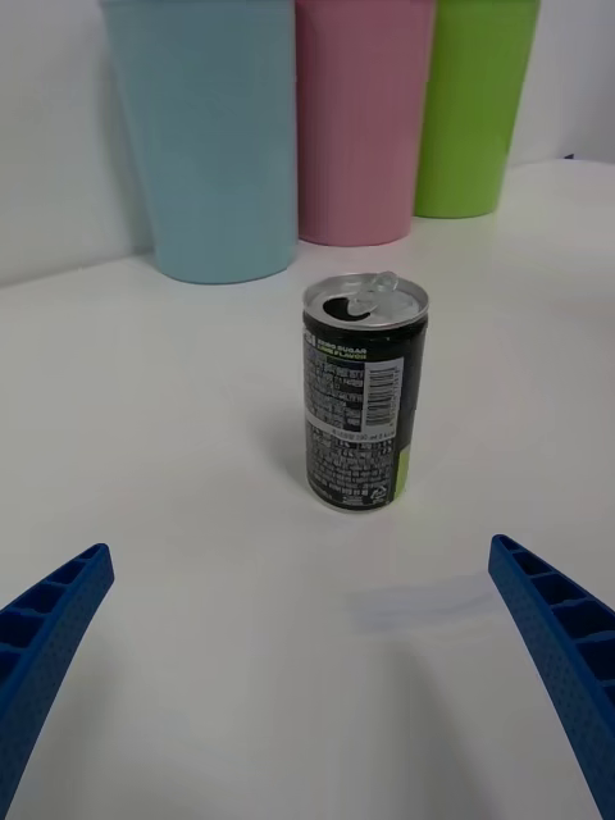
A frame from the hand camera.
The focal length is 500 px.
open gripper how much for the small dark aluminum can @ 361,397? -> roughly 5.0cm
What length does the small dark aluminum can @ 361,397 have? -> roughly 11.2cm
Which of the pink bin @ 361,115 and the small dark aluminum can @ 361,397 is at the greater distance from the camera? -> the pink bin
